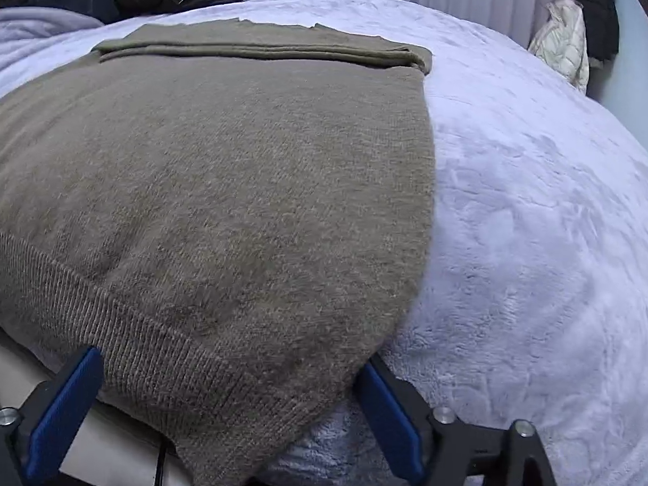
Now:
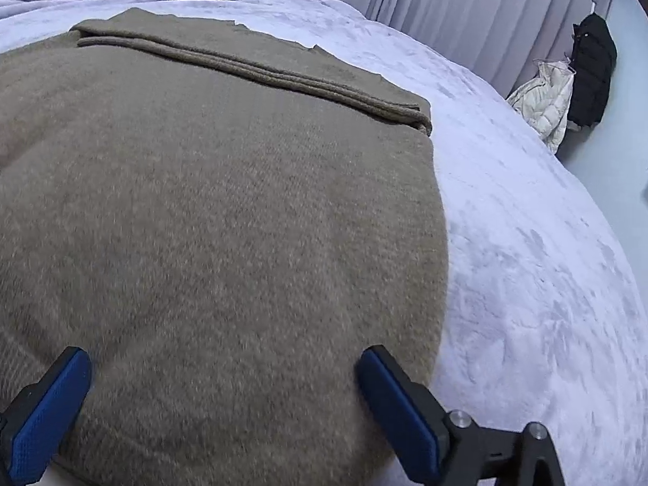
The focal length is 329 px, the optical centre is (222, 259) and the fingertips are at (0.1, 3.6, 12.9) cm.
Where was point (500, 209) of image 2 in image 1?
[501, 118]
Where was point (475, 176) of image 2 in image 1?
[474, 97]
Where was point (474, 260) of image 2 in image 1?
[468, 150]
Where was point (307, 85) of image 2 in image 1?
[301, 51]
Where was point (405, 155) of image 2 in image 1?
[393, 85]
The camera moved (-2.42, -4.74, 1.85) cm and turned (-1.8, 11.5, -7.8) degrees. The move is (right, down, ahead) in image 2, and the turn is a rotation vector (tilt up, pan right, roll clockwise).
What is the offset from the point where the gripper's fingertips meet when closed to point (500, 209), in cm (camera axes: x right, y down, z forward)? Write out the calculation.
Same point in image 1: (501, 118)
Lens distortion: too large to triangulate
Depth by eye ≈ 18.3 cm
Right of the camera ≈ 21.4 cm
Down from the camera ≈ -3.8 cm
Offset = (right, down, depth) - fingertips = (21.4, -3.8, 18.3) - (0.1, 3.6, 12.9) = (21.3, -7.4, 5.4) cm
Between the fingers? no
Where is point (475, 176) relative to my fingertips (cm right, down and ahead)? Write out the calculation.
Same point in image 1: (474, 97)
Lens distortion: too large to triangulate
Depth by eye ≈ 21.2 cm
Right of the camera ≈ 21.5 cm
Down from the camera ≈ -7.0 cm
Offset = (right, down, depth) - fingertips = (21.5, -7.0, 21.2) - (0.1, 3.6, 12.9) = (21.4, -10.6, 8.3) cm
Between the fingers? no
